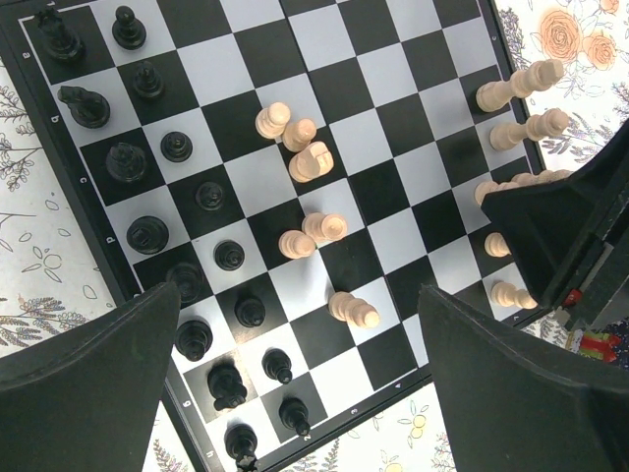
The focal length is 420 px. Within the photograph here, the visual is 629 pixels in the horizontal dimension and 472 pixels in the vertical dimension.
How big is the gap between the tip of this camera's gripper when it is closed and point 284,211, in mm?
94

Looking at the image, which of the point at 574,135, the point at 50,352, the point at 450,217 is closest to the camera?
the point at 50,352

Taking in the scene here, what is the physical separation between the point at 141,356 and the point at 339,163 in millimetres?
164

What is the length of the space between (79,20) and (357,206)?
0.565 feet

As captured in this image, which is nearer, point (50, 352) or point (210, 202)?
point (50, 352)

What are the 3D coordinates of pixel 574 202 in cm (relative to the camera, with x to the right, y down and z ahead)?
(11.9, -1.6, 19.5)

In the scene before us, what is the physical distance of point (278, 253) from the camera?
0.235 metres

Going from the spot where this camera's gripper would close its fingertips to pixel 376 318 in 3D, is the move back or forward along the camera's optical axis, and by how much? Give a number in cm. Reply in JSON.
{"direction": "forward", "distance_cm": 6.0}

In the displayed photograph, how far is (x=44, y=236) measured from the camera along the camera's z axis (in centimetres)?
21.5

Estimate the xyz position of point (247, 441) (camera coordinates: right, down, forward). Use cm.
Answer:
(-3.6, 10.9, 22.3)

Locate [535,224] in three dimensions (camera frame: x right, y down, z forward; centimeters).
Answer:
(11.3, -0.6, 21.8)

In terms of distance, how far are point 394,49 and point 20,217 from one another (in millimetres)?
228

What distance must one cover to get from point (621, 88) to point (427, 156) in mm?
197

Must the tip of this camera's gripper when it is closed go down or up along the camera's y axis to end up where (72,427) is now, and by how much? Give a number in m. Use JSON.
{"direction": "down", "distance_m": 0.017}

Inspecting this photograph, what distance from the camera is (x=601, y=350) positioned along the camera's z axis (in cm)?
29.6

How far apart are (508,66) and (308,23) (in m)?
0.139

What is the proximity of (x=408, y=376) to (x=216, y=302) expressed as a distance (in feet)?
0.418

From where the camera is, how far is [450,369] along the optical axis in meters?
0.118

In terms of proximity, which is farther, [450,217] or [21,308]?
[450,217]

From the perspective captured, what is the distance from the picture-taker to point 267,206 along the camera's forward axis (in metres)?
0.233

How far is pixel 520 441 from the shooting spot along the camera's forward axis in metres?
0.081

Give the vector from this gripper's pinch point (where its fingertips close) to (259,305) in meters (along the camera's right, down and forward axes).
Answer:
(-0.024, 0.017, 0.077)

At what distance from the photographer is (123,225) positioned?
0.691ft

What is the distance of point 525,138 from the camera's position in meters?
0.259

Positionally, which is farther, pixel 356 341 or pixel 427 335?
pixel 356 341

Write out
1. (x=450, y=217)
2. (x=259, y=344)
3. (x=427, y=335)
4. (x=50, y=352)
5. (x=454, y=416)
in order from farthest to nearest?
(x=450, y=217) > (x=259, y=344) > (x=427, y=335) > (x=454, y=416) > (x=50, y=352)

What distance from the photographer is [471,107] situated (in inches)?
10.72
